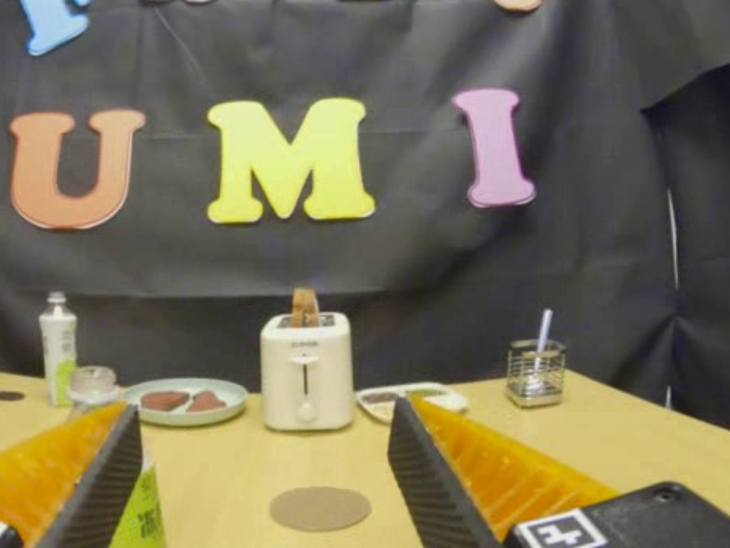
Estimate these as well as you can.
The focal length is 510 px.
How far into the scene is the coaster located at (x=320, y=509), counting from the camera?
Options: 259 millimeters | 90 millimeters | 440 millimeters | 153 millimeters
440 millimeters
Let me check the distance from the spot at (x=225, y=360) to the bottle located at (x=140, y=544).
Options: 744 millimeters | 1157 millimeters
744 millimeters
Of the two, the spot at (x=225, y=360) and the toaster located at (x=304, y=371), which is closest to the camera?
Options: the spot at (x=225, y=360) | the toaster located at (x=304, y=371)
the toaster located at (x=304, y=371)
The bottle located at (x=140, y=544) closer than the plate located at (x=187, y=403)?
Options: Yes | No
Yes
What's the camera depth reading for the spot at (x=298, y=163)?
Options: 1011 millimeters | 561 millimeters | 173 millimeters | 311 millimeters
1011 millimeters
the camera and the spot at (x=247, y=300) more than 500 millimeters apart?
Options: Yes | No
Yes
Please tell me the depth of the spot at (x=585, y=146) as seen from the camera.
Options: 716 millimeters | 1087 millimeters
1087 millimeters
